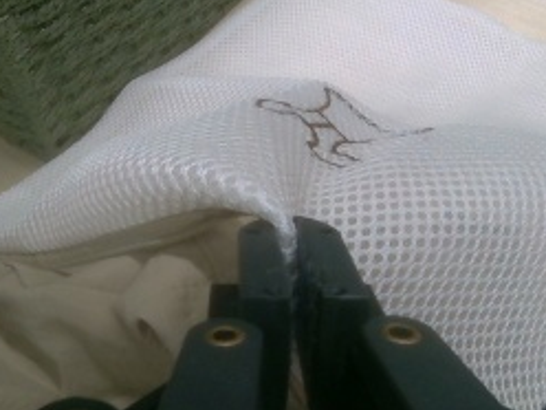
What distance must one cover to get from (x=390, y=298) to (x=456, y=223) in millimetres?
29

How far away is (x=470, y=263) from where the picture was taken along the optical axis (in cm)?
13.7

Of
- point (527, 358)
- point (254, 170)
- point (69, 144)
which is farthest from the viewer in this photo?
point (69, 144)

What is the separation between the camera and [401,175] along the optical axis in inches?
5.66

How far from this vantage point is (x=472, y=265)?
13.7cm

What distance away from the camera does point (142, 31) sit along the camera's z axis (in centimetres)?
29.1

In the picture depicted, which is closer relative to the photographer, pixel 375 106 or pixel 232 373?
pixel 232 373

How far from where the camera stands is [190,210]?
0.12 meters

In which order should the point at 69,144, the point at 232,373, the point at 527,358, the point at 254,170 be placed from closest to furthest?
the point at 232,373, the point at 254,170, the point at 527,358, the point at 69,144

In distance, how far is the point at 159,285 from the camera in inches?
4.87

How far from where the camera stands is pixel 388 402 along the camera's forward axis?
60 millimetres

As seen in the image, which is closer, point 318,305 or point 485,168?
point 318,305

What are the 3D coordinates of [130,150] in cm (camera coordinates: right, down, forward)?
(-4.0, -1.5, 13.4)

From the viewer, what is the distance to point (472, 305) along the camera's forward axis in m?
0.14

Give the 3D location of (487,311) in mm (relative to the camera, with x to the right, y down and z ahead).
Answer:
(64, 32, 146)

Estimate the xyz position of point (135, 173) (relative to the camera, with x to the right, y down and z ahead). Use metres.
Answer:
(-0.036, -0.008, 0.124)

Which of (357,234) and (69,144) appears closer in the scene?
(357,234)

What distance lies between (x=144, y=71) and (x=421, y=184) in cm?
22.8

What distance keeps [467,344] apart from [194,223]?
0.09m

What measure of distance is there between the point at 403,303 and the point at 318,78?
23.6 centimetres

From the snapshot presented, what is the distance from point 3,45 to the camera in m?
0.22

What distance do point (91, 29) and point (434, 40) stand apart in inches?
9.57

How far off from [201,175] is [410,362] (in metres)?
0.07
